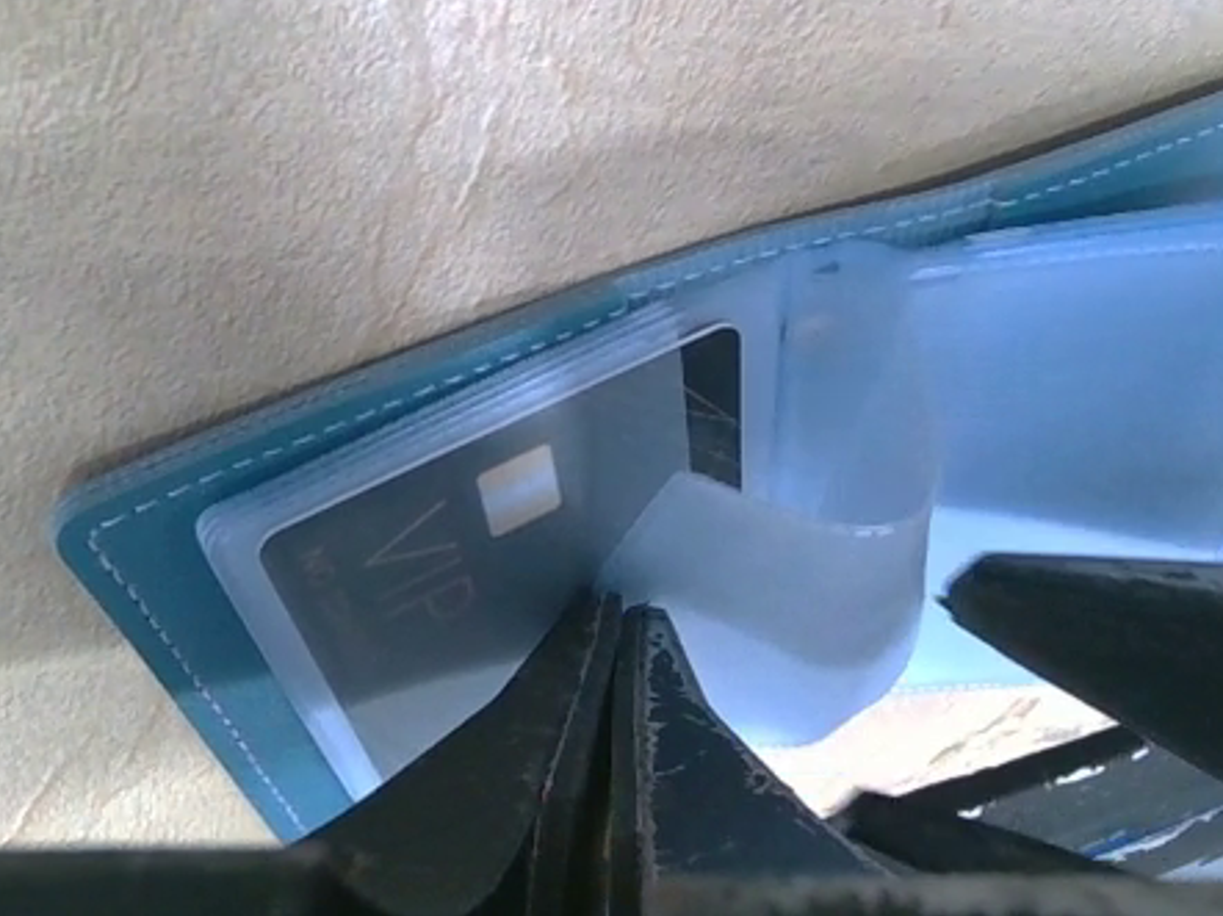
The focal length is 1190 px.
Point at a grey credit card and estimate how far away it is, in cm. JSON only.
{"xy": [433, 571], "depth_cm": 12.7}
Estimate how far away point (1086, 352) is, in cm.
13.6
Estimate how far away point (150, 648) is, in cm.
12.0
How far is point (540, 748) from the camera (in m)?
0.094
